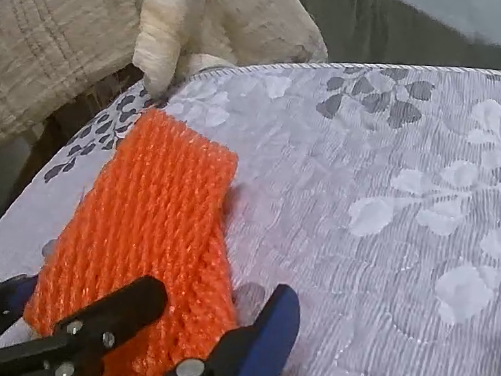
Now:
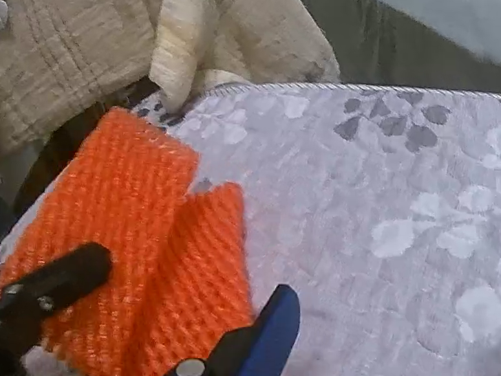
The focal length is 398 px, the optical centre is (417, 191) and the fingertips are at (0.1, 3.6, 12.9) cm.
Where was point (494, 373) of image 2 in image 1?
[477, 358]
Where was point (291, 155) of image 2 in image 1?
[271, 135]
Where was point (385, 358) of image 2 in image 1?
[360, 342]
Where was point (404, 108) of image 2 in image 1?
[387, 84]
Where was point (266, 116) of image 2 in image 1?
[248, 97]
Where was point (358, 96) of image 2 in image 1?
[341, 74]
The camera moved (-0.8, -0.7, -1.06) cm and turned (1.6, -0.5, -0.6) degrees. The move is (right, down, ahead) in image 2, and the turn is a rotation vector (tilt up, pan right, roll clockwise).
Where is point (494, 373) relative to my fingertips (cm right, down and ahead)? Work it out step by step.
Same point in image 1: (477, 358)
Lens distortion: too large to triangulate
Estimated depth ≈ 14.2 cm
Right of the camera ≈ 3.0 cm
Down from the camera ≈ 7.1 cm
Offset = (right, down, depth) - fingertips = (3.0, 7.1, 14.2) - (0.1, 3.6, 12.9) = (2.9, 3.5, 1.3) cm
Between the fingers? no
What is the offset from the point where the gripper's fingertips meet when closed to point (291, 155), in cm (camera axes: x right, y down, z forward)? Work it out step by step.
Same point in image 1: (271, 135)
Lens distortion: too large to triangulate
Estimated depth ≈ 26.9 cm
Right of the camera ≈ -8.9 cm
Down from the camera ≈ -2.5 cm
Offset = (right, down, depth) - fingertips = (-8.9, -2.5, 26.9) - (0.1, 3.6, 12.9) = (-9.0, -6.1, 14.0) cm
Between the fingers? no
